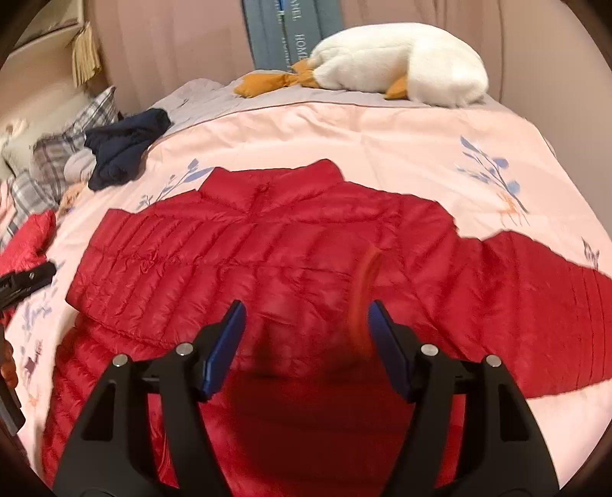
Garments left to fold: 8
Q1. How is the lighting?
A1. bright and even

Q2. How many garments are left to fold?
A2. 8 garments

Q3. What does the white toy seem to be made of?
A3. soft plush fabric

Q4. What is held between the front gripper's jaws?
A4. nothing, they're open

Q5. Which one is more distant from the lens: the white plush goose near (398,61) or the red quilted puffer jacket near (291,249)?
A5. the white plush goose

